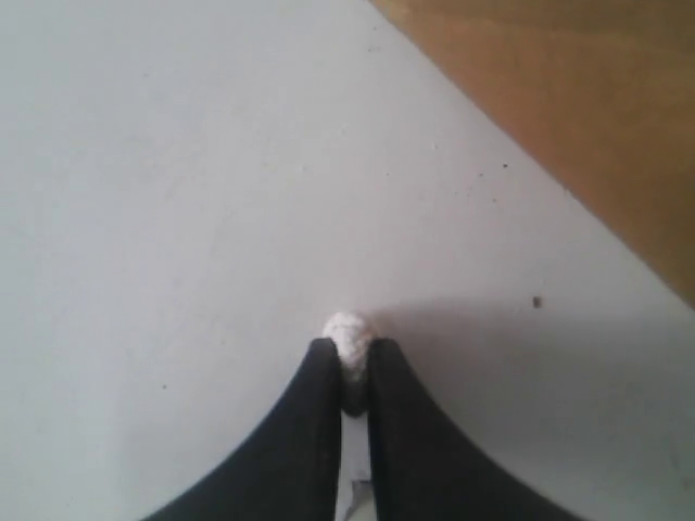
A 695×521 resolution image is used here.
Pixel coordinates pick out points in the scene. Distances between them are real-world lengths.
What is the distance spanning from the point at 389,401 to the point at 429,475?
0.021 m

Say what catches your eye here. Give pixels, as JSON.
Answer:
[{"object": "white scrap", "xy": [348, 333]}]

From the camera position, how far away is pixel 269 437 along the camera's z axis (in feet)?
0.257

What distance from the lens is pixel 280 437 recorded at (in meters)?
0.078

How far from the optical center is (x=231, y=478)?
6.8cm

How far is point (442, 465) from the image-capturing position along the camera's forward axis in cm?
7.1

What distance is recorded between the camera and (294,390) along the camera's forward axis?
0.093 meters

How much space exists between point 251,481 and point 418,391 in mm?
36

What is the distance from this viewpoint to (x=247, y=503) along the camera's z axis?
62 millimetres

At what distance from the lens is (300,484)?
2.60 inches

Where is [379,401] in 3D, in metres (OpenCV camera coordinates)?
(0.007, 0.028, 0.089)

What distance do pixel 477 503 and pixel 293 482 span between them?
0.073ft

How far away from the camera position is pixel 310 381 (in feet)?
0.312

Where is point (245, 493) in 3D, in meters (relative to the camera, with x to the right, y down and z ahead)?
(-0.011, 0.031, 0.064)
